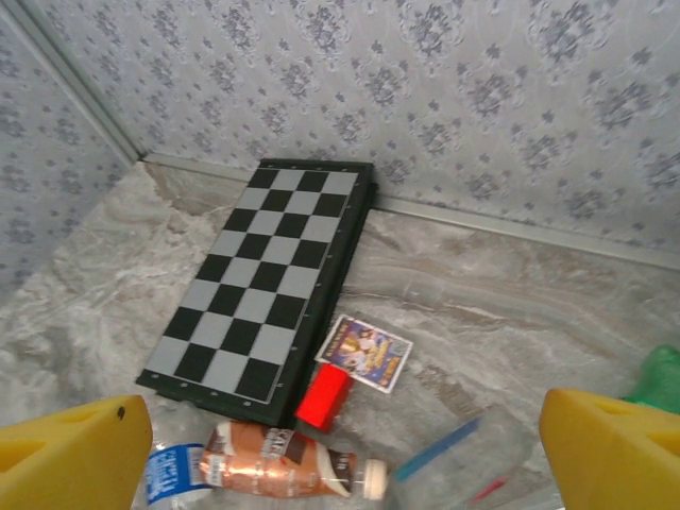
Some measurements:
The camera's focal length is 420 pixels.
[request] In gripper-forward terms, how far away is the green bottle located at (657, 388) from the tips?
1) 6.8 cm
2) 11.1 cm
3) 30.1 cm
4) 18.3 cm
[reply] 4) 18.3 cm
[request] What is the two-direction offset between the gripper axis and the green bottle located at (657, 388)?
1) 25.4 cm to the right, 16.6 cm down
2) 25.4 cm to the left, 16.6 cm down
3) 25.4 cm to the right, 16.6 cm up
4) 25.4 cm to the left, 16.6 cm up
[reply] 1) 25.4 cm to the right, 16.6 cm down
